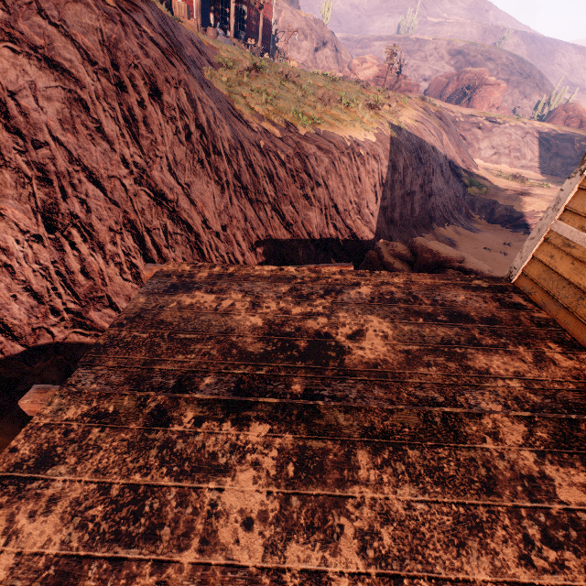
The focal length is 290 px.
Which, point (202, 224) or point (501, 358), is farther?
point (202, 224)

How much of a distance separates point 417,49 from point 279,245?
7677 centimetres

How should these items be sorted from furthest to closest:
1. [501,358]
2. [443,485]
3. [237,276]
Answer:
[237,276] → [501,358] → [443,485]

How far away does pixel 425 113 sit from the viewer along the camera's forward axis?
2409 centimetres

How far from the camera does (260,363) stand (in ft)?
7.94

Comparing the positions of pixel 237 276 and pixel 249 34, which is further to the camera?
pixel 249 34

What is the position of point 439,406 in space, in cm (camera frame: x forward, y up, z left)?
(213, -82, -106)

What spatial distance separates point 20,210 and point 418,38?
277 feet

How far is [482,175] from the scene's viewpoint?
2586cm

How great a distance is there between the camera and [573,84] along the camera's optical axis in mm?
76000

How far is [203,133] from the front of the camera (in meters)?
8.69

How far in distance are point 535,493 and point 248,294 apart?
8.84 ft

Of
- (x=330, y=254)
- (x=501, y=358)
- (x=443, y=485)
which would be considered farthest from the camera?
(x=330, y=254)

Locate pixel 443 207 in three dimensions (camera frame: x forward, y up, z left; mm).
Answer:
(19469, 5689, -10008)

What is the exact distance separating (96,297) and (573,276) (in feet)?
28.3

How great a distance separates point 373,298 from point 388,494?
197cm

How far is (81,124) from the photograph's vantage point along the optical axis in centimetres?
716

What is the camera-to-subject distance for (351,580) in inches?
53.2

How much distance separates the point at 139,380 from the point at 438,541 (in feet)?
7.00

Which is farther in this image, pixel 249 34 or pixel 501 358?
pixel 249 34

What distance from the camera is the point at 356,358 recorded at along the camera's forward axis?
250 cm

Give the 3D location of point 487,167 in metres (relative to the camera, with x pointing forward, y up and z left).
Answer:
(33.66, 14.46, -22.35)

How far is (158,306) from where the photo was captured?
3008 millimetres
